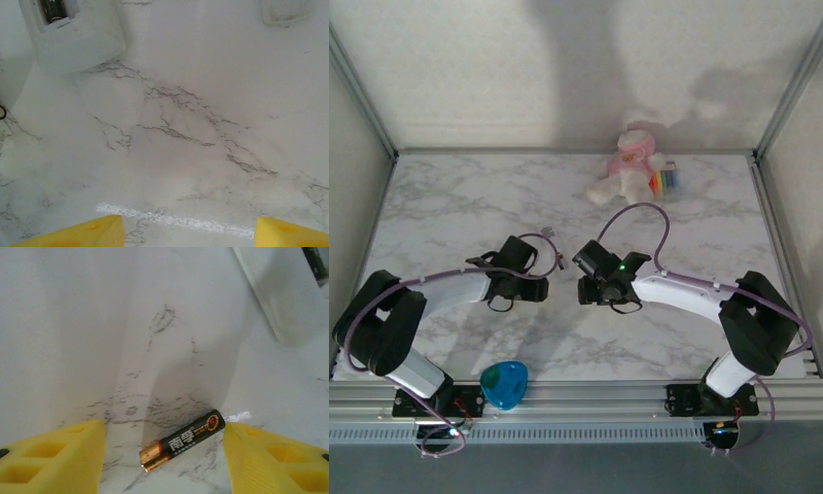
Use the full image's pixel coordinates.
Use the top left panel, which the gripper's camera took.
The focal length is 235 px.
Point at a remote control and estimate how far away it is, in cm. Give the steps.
Position in the image: (87, 43)
Edge pixels: (31, 36), (117, 13)
Apparent size = √((117 − 31)² + (36 − 13)²) = 89 px
Physical size ≈ 4.7 cm
Distance from the camera = focal length × physical size ÷ apparent size = 235 × 4.7 ÷ 89 = 12.4 cm
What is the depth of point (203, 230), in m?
0.14
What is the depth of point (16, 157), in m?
0.16
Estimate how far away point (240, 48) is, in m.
0.13
